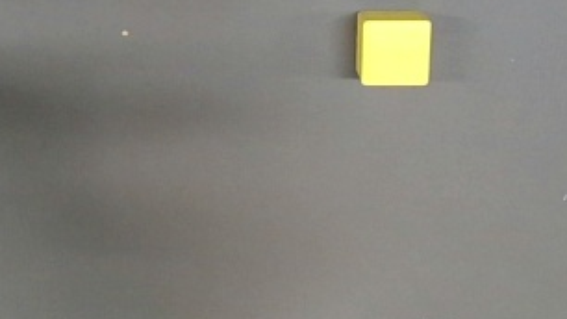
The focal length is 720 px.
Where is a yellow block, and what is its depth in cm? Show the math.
Location: (393, 51)
Endpoints: (358, 49), (430, 49)
Size in the image = 430 - 358 = 72 px
Real size: about 5.3 cm
Depth = focal length * real size / size in the image = 720 * 5.3 / 72 = 53.0 cm
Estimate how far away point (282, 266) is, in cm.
62.9
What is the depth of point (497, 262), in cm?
61.7
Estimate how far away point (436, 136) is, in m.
0.592
